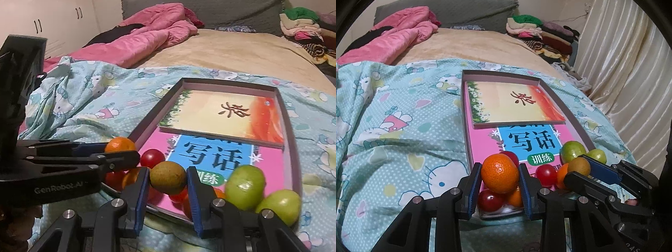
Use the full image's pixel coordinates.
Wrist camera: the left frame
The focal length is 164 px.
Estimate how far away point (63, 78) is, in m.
0.388
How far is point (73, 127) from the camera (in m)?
0.304
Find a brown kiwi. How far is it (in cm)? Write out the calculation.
Pixel: (167, 177)
Endpoints: (166, 160), (169, 195)
Apparent size = sqrt((169 - 166)**2 + (195 - 160)**2) = 35 px
True size ~ 2.5 cm
Distance = focal length * true size / apparent size = 164 * 2.5 / 35 = 11.7 cm
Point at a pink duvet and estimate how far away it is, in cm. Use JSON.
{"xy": [149, 36], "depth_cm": 74.7}
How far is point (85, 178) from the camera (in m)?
0.091
